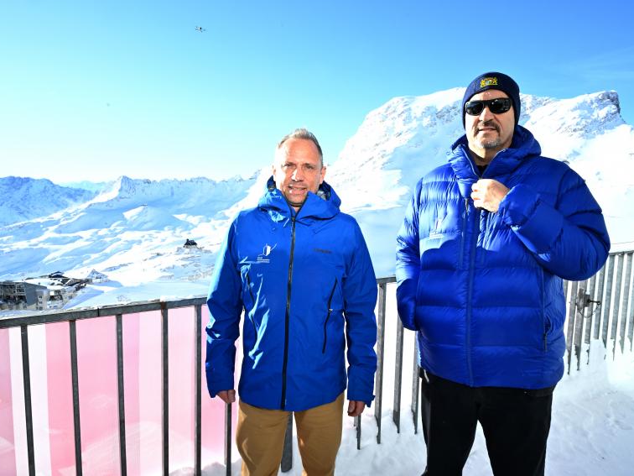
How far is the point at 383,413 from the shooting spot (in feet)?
10.1

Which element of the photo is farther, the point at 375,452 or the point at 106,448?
the point at 375,452

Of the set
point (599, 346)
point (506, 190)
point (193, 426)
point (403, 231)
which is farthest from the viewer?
point (599, 346)

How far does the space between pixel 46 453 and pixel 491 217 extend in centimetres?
255

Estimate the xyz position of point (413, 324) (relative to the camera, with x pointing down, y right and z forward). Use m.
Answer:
(0.41, 0.46, 1.86)

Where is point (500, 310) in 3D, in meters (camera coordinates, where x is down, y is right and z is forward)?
(0.30, 0.76, 1.59)

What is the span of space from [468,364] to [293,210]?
1.01 m

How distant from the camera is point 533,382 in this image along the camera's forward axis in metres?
1.60

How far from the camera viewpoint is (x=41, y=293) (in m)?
44.0

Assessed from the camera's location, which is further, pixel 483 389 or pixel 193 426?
pixel 193 426

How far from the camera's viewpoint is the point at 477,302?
1.62m

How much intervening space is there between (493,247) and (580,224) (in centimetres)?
34

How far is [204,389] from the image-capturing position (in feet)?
8.19

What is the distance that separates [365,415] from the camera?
2999 millimetres

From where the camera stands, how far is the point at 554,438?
9.50ft

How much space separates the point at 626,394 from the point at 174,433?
152 inches

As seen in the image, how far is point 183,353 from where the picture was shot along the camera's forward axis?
2.36 metres

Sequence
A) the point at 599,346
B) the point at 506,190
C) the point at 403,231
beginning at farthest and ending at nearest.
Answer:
the point at 599,346, the point at 403,231, the point at 506,190

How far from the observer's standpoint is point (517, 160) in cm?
162

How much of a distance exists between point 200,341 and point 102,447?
745mm

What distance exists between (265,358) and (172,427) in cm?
113

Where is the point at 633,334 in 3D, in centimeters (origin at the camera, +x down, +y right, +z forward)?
(112, 368, 445)

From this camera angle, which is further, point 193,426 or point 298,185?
point 193,426
